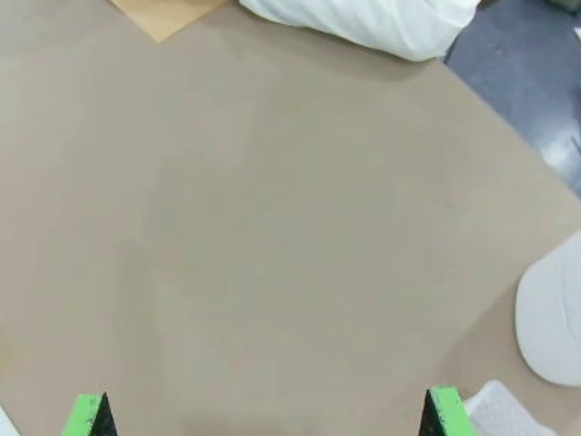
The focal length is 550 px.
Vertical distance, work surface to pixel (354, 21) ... 5 cm.
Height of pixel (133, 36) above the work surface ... 0 cm.
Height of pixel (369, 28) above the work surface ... 5 cm.
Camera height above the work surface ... 48 cm.
